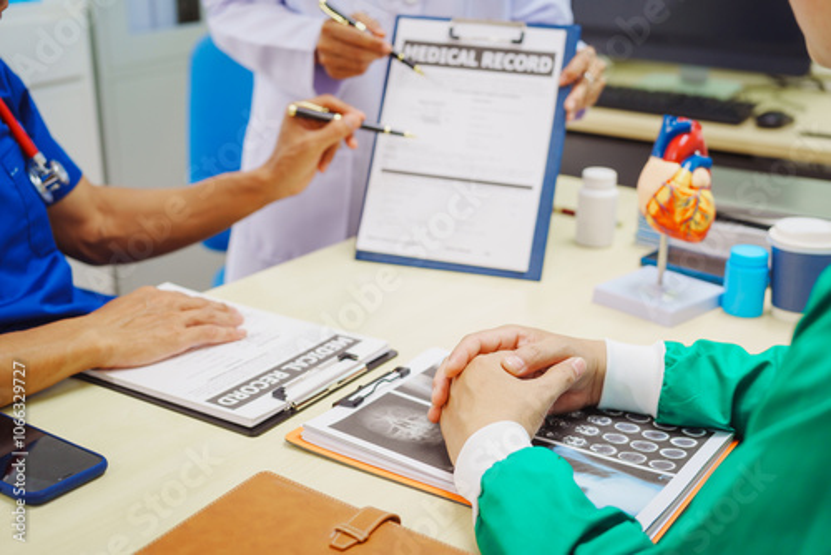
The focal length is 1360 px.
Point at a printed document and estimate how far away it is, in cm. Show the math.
Location: (248, 368)
Opposite edges: (92, 378), (384, 344)
Apparent size = √((384 - 92)² + (378 - 344)²) = 294 px
Actual size ≈ 27.2 cm
Depth = focal length × actual size / apparent size = 1360 × 27.2 / 294 = 125.8 cm
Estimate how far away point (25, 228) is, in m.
1.36
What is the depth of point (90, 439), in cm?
117.1
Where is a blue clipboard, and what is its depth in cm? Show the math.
Location: (545, 185)
Opposite edges: (459, 268), (562, 25)
Apparent size = √((562 - 459)² + (268 - 25)²) = 264 px
Actual size ≈ 29.3 cm
Depth = focal length × actual size / apparent size = 1360 × 29.3 / 264 = 150.9 cm
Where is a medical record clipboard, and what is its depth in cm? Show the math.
Location: (469, 147)
Opposite edges: (439, 266), (499, 24)
Apparent size = √((499 - 439)² + (266 - 24)²) = 249 px
Actual size ≈ 28.2 cm
Depth = focal length × actual size / apparent size = 1360 × 28.2 / 249 = 154.0 cm
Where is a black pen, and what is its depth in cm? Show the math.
Location: (334, 115)
Opposite edges: (290, 107), (414, 135)
Apparent size = √((414 - 290)² + (135 - 107)²) = 127 px
Actual size ≈ 14.4 cm
Depth = focal length × actual size / apparent size = 1360 × 14.4 / 127 = 154.2 cm
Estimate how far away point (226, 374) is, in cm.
124.8
